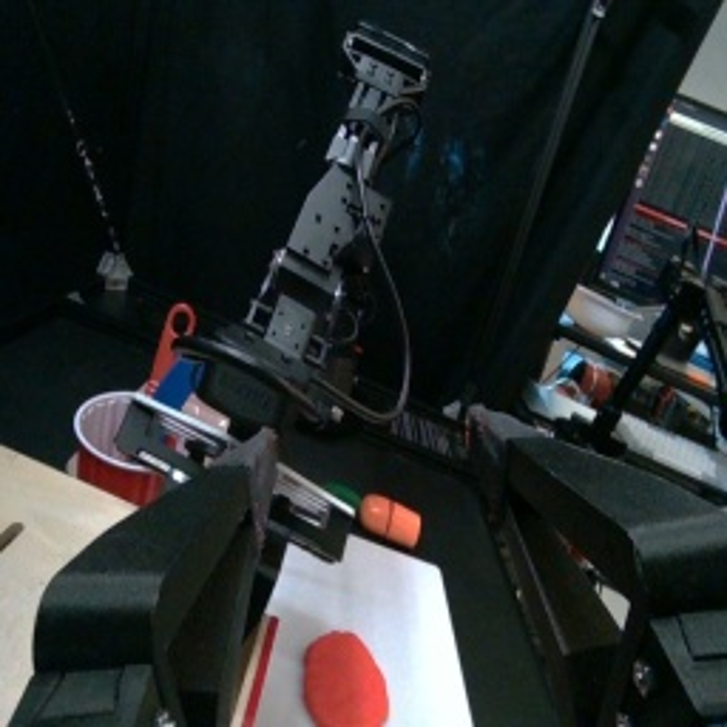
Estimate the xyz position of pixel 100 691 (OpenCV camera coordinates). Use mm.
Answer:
(-41, 37, 68)

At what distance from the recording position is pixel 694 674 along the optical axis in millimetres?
66

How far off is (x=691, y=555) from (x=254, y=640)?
0.806ft

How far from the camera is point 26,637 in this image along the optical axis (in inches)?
8.49

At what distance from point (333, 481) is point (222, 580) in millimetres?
459

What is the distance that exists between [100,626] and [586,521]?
0.087 metres

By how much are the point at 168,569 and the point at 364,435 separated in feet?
2.018

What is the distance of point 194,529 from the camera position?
0.087 metres

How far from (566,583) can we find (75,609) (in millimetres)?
105

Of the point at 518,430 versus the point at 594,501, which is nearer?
the point at 594,501

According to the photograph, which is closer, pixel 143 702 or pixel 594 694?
pixel 143 702

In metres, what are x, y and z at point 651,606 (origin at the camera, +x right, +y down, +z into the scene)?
(0.046, 0.029, 0.071)

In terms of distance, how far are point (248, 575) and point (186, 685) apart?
0.024 m

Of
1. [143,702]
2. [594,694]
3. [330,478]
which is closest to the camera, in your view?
[143,702]

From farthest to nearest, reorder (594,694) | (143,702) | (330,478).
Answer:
(330,478) → (594,694) → (143,702)

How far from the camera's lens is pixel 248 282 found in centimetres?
82.0

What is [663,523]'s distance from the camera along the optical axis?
0.248ft

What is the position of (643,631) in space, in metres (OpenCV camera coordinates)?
(0.046, 0.033, 0.073)

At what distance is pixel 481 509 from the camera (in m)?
0.639

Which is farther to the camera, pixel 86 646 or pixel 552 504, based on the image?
pixel 552 504

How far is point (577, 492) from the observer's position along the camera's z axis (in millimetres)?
88

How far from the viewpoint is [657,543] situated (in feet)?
0.239

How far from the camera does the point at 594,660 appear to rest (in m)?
0.100
